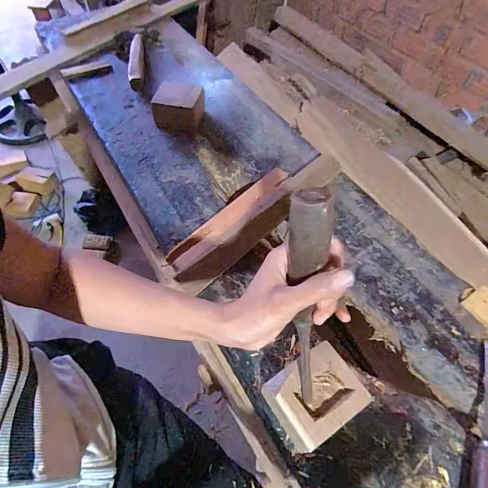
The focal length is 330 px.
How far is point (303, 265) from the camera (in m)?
0.29
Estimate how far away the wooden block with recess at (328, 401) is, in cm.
41.0
